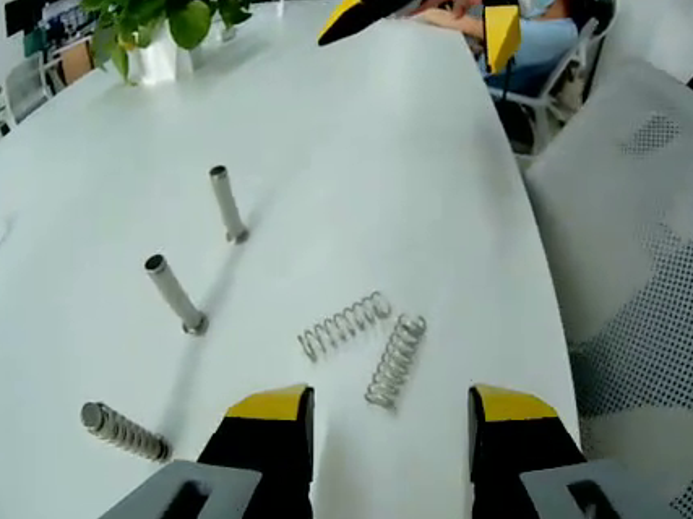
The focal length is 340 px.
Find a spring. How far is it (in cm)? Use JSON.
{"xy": [370, 308], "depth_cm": 19.7}
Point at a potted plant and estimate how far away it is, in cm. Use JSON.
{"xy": [158, 7], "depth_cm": 35.4}
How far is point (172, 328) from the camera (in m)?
0.177
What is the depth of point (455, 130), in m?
0.360
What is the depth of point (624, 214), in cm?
20.2
